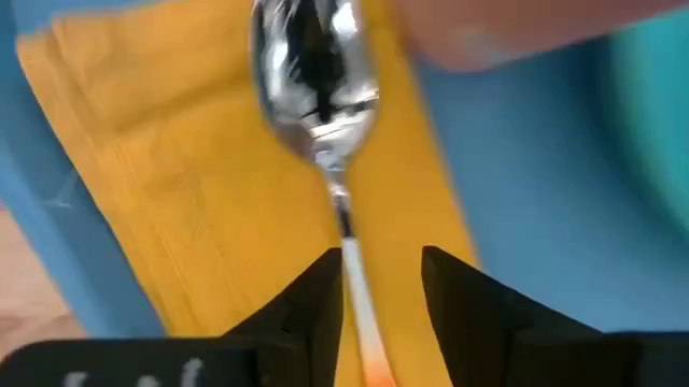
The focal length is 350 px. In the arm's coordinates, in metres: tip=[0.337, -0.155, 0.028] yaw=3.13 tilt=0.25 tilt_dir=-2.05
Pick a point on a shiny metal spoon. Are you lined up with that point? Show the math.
Shiny metal spoon: at (317, 82)
Spot straight below the gripper: (365, 237)
Error right in the image ≈ -0.019 m
Error up in the image ≈ 0.057 m
Image right, in the arm's axes = (cos(yaw), sin(yaw)) = (cos(3.13), sin(3.13)) = (-1.000, 0.012)
Image up, in the arm's axes = (-sin(yaw), cos(yaw)) = (-0.012, -1.000)
Move = error right * image right + error up * image up = -0.019 * (-1.000, 0.012) + 0.057 * (-0.012, -1.000) = (0.018, -0.057) m
New position = tip + move = (0.337, -0.155) + (0.018, -0.057) = (0.355, -0.212) m
Length of the move = sqrt(0.018^2 + (-0.057)^2) = 0.060 m
Lined up (within 0.02 m)? 0.060 >= 0.02, so no
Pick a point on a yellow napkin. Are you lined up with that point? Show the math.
Yellow napkin: at (213, 204)
Spot straight below the gripper: (365, 237)
Error right in the image ≈ -0.058 m
Error up in the image ≈ 0.013 m
Image right, in the arm's axes = (cos(yaw), sin(yaw)) = (cos(3.13), sin(3.13)) = (-1.000, 0.012)
Image up, in the arm's axes = (-sin(yaw), cos(yaw)) = (-0.012, -1.000)
Move = error right * image right + error up * image up = -0.058 * (-1.000, 0.012) + 0.013 * (-0.012, -1.000) = (0.058, -0.014) m
New position = tip + move = (0.337, -0.155) + (0.058, -0.014) = (0.395, -0.169) m
Length of the move = sqrt(0.058^2 + (-0.014)^2) = 0.060 m
Lined up (within 0.02 m)? 0.060 >= 0.02, so no
